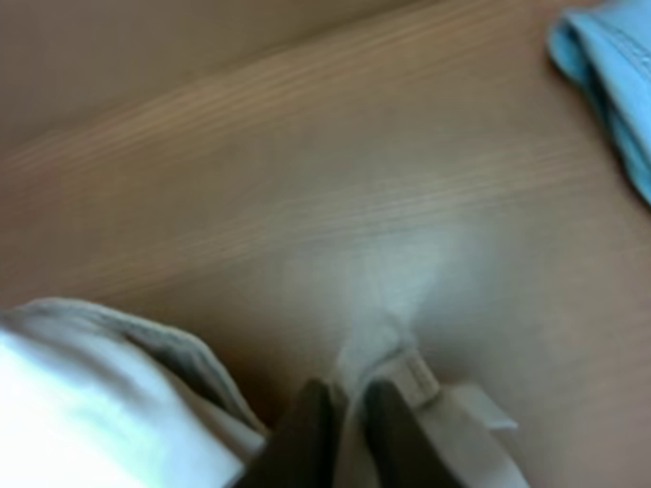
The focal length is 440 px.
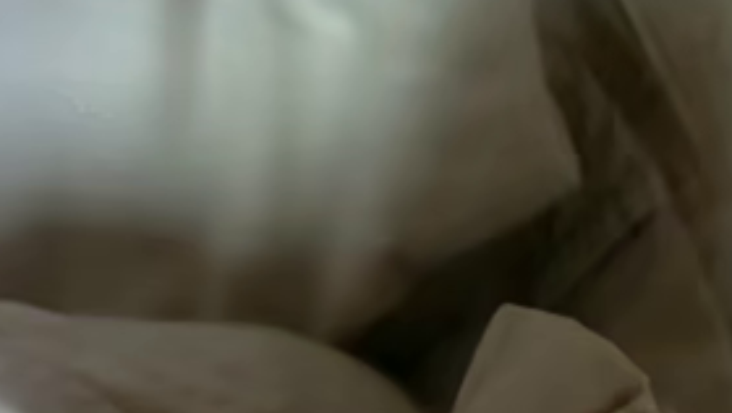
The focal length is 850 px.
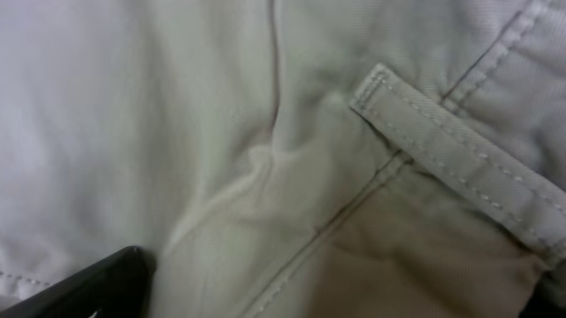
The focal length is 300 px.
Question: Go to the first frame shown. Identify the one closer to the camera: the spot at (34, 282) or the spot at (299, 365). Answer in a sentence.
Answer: That would be the spot at (299, 365).

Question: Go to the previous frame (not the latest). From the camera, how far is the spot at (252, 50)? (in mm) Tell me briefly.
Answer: Close to 227 mm.

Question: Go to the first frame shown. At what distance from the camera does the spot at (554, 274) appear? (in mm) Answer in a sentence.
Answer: The depth is 277 mm.

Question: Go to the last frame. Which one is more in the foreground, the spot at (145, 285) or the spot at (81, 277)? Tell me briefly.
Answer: the spot at (81, 277)

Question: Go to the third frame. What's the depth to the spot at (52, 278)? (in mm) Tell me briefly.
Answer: Approximately 103 mm.

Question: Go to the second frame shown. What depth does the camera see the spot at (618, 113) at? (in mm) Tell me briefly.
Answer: 222 mm or so.

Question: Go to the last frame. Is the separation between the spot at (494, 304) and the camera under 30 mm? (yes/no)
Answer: No

